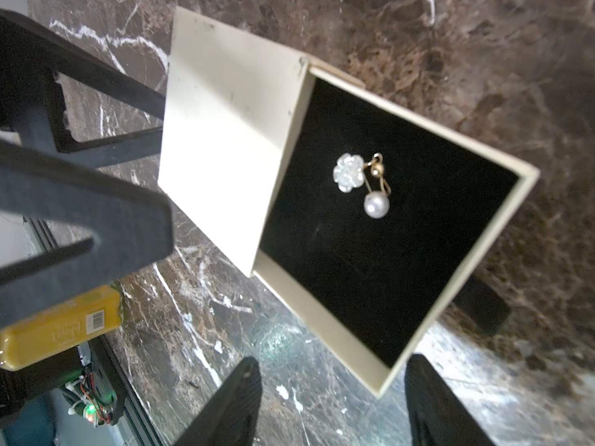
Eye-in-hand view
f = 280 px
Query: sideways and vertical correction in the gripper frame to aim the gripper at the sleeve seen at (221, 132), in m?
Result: 0.044 m left; 0.067 m up
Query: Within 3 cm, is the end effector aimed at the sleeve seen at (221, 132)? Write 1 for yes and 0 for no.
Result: 0
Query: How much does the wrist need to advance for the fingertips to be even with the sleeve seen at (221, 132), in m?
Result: 0.047 m
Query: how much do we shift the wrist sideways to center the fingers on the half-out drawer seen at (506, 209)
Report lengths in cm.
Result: 4.2 cm right
